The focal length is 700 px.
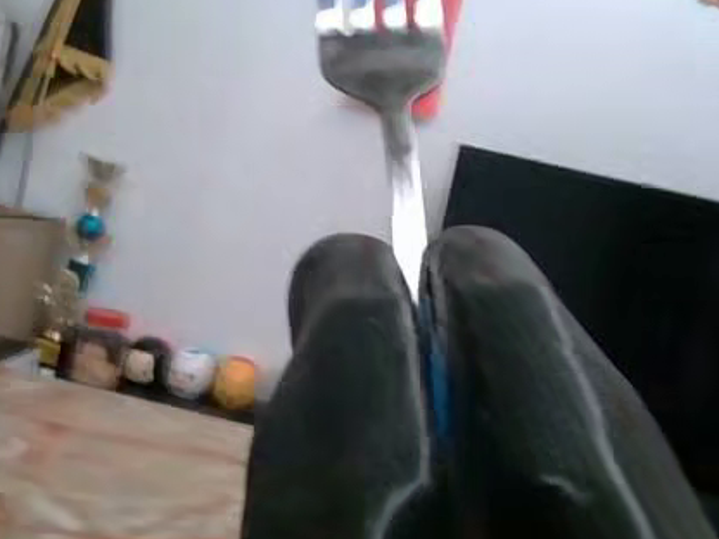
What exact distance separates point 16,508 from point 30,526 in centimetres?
3.2

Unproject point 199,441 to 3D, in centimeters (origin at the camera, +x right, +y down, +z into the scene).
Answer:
(-19.2, 20.7, 82.5)

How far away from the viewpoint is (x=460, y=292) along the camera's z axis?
3.09 inches

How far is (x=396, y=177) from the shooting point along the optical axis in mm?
115

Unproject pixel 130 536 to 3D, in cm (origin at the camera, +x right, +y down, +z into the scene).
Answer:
(-18.2, 21.2, 54.1)

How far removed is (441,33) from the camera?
127 mm

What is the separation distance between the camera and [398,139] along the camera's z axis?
119mm

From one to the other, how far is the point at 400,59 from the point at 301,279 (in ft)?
0.173

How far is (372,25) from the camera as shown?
127 millimetres

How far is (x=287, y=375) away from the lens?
0.073 meters

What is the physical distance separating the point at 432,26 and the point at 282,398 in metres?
0.083

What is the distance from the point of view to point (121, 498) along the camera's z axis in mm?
604

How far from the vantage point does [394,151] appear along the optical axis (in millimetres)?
118

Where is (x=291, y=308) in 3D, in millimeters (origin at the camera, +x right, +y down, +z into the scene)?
(-9, 5, 90)

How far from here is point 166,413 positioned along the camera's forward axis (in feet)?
2.943
